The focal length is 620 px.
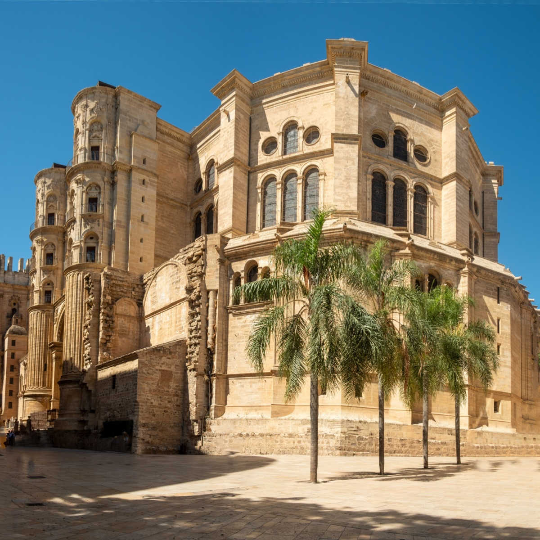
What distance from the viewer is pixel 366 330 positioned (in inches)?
623

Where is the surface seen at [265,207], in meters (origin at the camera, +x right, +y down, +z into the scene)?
(-0.28, -3.67, 36.69)

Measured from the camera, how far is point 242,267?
98.2ft

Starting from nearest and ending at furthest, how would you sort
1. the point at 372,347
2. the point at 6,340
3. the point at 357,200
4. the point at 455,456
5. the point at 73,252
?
the point at 372,347
the point at 455,456
the point at 357,200
the point at 73,252
the point at 6,340

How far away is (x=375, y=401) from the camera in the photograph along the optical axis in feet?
88.0

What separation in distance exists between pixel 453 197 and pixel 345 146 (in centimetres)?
758

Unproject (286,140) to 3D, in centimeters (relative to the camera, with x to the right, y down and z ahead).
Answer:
(97, -762, 3666)

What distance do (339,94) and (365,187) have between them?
5.31 meters

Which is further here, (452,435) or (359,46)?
(359,46)

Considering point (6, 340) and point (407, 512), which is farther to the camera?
point (6, 340)

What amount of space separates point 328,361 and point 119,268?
79.5 feet

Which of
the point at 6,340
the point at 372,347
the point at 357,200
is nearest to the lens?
the point at 372,347

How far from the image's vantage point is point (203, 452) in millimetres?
27500

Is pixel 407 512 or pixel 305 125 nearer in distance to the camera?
pixel 407 512

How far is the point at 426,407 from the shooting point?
2088 cm

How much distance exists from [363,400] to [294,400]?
3.05 m

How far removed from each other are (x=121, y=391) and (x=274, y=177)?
591 inches

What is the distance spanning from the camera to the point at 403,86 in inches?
1439

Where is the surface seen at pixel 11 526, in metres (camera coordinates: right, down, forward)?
(-3.96, 3.92, 9.51)

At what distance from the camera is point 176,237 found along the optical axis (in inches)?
1660

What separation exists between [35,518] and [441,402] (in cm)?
2181

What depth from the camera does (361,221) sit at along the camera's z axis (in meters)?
30.4

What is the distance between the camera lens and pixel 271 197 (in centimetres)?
3656
